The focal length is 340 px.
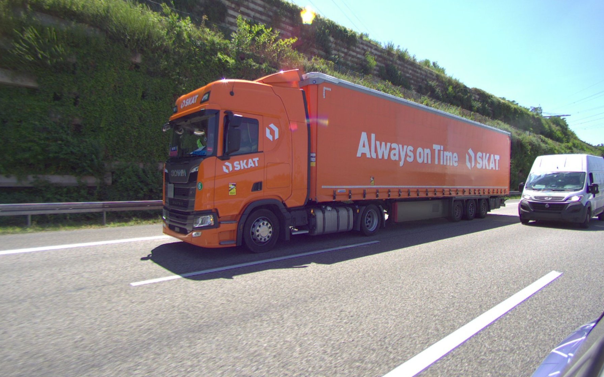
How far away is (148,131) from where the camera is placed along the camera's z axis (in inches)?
593

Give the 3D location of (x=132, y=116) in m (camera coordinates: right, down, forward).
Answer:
(-7.52, -3.10, 14.67)

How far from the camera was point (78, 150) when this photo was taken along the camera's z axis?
41.4 feet

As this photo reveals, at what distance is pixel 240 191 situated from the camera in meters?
6.80

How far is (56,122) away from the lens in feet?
43.3

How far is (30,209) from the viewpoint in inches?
379

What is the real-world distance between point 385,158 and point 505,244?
3657mm

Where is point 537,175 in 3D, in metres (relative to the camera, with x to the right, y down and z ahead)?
(9.80, -0.52, 14.33)

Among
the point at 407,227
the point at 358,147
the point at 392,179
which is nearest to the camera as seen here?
the point at 358,147

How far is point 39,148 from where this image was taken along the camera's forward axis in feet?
39.0

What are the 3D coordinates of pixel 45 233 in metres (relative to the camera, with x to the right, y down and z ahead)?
(-6.87, 1.15, 8.83)

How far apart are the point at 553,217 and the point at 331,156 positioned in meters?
9.36

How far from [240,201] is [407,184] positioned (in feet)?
19.6

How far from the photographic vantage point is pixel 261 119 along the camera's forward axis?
6.65 metres

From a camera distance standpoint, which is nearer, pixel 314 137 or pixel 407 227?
pixel 314 137

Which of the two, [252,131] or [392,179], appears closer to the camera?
[252,131]

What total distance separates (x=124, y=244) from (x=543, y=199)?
45.4 ft

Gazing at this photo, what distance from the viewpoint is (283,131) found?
24.5ft

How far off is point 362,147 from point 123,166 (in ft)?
34.5

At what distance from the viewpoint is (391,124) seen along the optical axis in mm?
10063

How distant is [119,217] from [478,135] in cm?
1493

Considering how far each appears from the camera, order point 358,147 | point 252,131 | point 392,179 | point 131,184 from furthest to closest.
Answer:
1. point 131,184
2. point 392,179
3. point 358,147
4. point 252,131

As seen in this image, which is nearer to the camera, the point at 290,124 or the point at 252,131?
the point at 290,124
